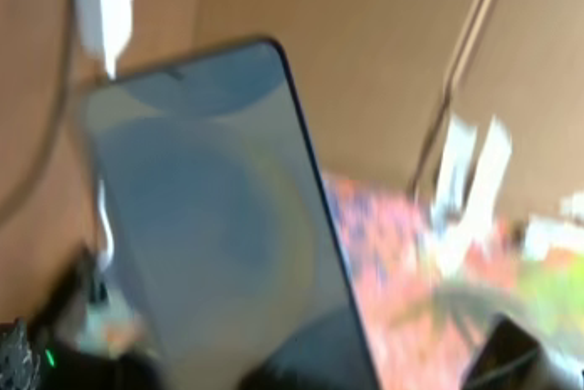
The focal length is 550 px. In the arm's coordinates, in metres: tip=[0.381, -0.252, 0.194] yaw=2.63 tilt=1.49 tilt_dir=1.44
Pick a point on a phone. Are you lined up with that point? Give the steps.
Phone: pixel (230, 269)
Spot straight below the gripper: left of the picture
Error right in the picture: about -0.015 m (as if seen from straight overhead; perspective puts the point's pixel right of the landing spot)
Error up in the picture: about -0.097 m
Picture right, in the arm's axes = (cos(yaw), sin(yaw)) = (cos(2.63), sin(2.63)) = (-0.872, 0.490)
Picture up, in the arm's axes = (-sin(yaw), cos(yaw)) = (-0.490, -0.872)
Move = error right * picture right + error up * picture up = -0.015 * (-0.872, 0.490) + (-0.097) * (-0.490, -0.872) = (0.061, 0.077) m
Target = tip + move = (0.381, -0.252) + (0.061, 0.077) = (0.442, -0.175) m
Length of the move = sqrt(0.061^2 + 0.077^2) = 0.098 m
Lined up (within 0.02 m)? 0.098 >= 0.02, so no
